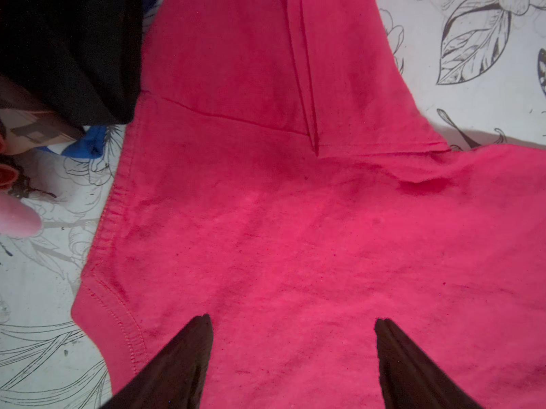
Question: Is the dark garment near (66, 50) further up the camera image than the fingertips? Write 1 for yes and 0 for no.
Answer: 1

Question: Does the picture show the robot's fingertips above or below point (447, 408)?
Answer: above

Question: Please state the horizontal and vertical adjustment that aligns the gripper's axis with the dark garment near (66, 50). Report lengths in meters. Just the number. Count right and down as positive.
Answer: (-0.110, -0.099)

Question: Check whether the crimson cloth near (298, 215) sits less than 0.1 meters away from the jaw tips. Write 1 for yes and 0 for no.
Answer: 1

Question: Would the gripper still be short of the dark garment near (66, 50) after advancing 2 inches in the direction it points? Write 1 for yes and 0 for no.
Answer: 1

